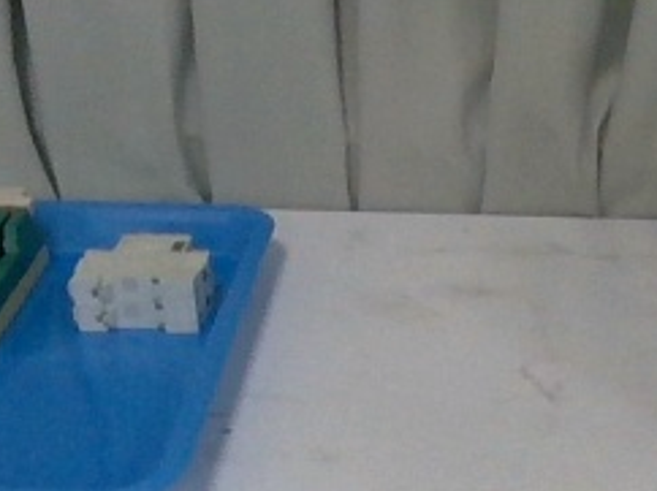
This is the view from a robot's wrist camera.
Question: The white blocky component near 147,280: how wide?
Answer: 8.3 cm

